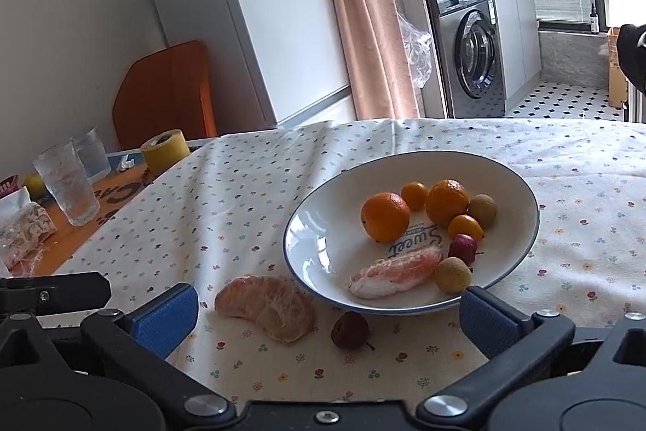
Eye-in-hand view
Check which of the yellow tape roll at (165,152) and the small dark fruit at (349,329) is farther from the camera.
The yellow tape roll is the farther one.
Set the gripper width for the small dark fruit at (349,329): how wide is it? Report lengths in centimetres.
I'd estimate 2.5 cm.
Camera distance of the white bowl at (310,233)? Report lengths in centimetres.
Looks like 35.3 cm.
